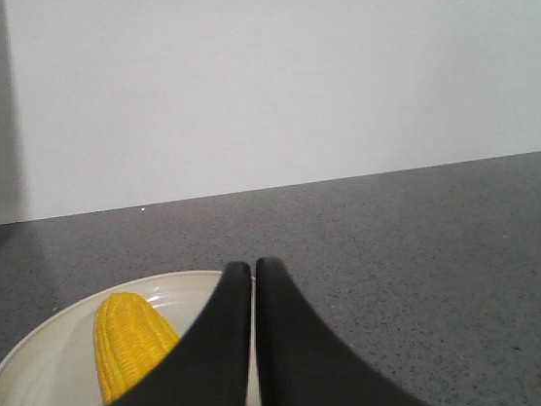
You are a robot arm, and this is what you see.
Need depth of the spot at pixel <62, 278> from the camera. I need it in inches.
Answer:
18.4 inches
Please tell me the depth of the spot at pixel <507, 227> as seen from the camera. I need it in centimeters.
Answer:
44.8 centimeters
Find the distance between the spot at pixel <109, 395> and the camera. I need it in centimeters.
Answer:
26.7 centimeters
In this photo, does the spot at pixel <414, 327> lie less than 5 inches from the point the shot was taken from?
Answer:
No
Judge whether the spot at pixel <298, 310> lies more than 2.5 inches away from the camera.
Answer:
Yes
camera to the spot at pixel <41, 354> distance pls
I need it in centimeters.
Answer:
32.7 centimeters
